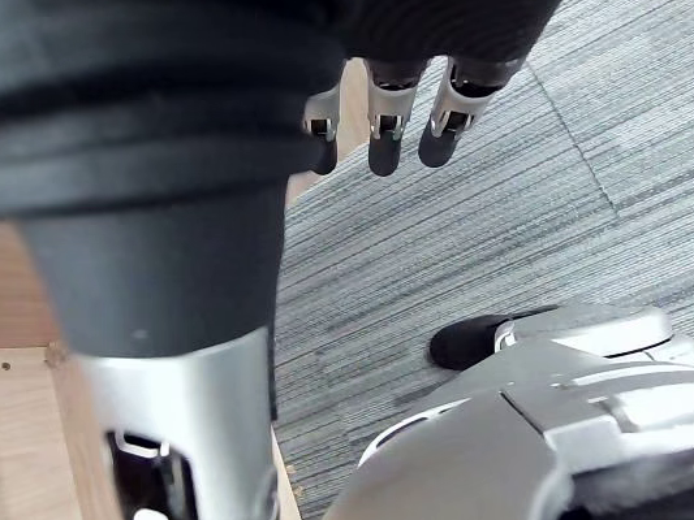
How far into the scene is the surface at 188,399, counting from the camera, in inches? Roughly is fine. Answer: 2
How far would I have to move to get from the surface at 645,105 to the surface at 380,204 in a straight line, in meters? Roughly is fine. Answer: 0.39
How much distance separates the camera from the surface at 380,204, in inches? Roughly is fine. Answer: 25
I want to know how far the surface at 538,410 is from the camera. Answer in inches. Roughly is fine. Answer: 4
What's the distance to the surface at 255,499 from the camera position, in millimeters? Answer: 63
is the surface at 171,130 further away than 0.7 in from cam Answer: yes
